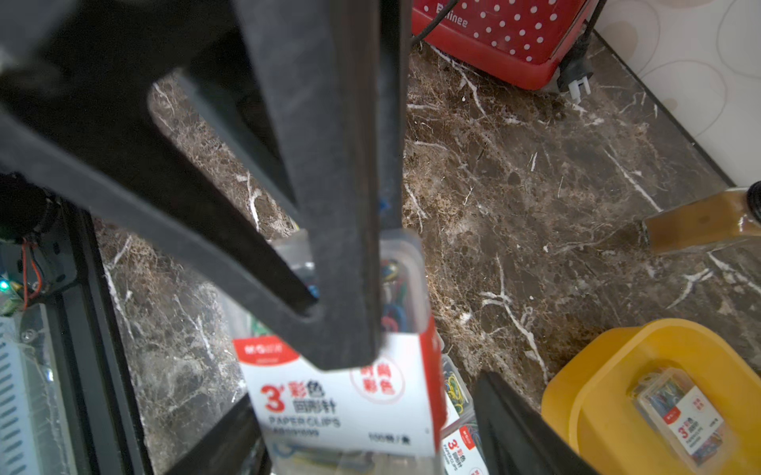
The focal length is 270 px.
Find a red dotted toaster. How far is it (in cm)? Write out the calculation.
Location: (511, 37)
Opposite edges: (433, 44), (572, 44)
Size in the image = 572 - 433 = 139 px
Physical size ≈ 16.4 cm
Distance from the camera = focal length · physical size / size in the image = 270 · 16.4 / 139 = 31.9 cm
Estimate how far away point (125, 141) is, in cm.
4.3
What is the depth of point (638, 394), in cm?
25.7
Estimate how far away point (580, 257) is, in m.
0.30
